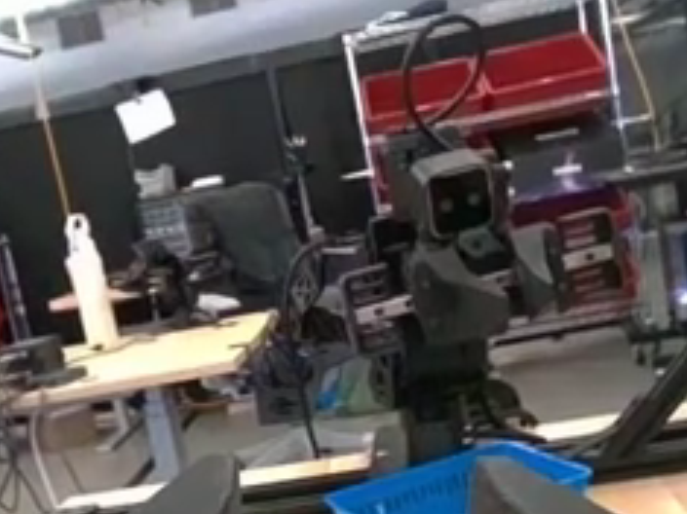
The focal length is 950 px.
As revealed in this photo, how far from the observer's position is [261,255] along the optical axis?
3003 mm

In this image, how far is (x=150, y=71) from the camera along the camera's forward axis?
4434 millimetres

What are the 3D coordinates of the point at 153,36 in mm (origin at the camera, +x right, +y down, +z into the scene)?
(-895, -1019, 4447)

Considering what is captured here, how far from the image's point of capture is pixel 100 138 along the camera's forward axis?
4082 mm

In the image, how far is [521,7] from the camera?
437.6 centimetres

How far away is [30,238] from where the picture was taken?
402.5 centimetres

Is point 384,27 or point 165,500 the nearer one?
point 165,500

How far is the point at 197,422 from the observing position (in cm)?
336.3

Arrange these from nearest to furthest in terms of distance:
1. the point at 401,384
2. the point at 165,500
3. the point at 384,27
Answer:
the point at 165,500
the point at 401,384
the point at 384,27

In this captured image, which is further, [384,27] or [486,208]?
[384,27]

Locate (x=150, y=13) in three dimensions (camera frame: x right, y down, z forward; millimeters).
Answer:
(-909, -1128, 4455)

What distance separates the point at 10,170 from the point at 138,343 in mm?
1891

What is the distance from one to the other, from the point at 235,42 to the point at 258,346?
259.5 centimetres

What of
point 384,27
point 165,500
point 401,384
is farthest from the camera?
point 384,27

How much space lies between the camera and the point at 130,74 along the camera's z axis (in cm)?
443.2

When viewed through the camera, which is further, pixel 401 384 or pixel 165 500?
pixel 401 384

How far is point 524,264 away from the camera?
588 mm

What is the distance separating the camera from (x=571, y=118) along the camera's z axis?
13.687 feet

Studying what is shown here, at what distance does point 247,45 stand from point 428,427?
12.780 ft

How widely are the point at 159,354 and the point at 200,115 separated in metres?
2.01

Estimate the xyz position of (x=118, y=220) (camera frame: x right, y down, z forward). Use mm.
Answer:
(-976, -154, 4038)

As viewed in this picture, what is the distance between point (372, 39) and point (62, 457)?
2.17 meters

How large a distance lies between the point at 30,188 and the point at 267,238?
5.029 ft
